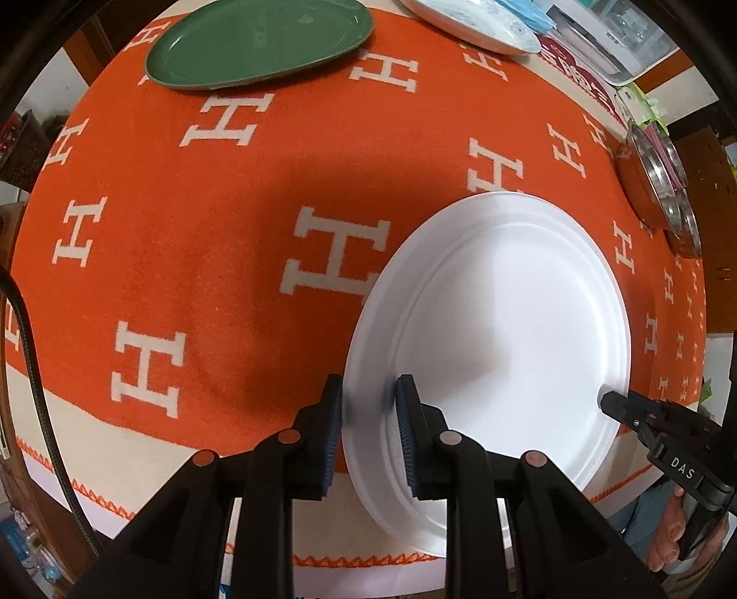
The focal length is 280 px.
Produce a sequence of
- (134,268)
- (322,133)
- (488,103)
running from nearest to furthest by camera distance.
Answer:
(134,268)
(322,133)
(488,103)

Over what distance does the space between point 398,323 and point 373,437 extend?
0.164 feet

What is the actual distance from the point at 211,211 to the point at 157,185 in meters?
0.044

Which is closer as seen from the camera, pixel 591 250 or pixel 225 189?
pixel 225 189

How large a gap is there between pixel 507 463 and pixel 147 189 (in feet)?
0.677

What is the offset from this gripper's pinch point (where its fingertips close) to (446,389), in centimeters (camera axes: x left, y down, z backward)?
(-4.0, 0.4, -0.3)

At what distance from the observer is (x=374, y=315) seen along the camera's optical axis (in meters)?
0.114

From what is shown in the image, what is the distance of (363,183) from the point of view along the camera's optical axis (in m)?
0.137

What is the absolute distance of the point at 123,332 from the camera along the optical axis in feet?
0.351

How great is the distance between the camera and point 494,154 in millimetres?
157

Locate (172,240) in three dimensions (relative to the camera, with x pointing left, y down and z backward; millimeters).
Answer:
(98, -36, -116)

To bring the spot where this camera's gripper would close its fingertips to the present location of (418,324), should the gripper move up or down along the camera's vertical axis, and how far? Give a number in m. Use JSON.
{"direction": "up", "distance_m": 0.029}

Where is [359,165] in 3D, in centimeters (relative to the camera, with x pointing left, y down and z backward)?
(0.4, -7.8, -13.7)

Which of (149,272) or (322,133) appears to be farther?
(322,133)

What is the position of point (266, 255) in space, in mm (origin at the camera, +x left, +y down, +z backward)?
(47, -27, -125)

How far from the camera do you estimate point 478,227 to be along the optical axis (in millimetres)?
128

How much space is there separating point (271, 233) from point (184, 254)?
0.152 ft

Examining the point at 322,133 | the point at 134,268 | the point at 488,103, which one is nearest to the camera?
the point at 134,268

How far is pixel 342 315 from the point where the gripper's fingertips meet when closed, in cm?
3.5

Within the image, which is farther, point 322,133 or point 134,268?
point 322,133

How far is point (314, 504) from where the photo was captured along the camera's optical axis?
0.400ft

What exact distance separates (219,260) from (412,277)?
3.54 inches

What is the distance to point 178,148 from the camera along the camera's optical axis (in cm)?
11.7

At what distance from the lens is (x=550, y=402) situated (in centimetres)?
14.9

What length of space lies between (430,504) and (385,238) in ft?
0.458

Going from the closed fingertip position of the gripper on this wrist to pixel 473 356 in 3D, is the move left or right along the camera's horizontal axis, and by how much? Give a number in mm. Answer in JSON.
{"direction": "right", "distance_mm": 55}

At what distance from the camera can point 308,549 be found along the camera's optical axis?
0.118 metres
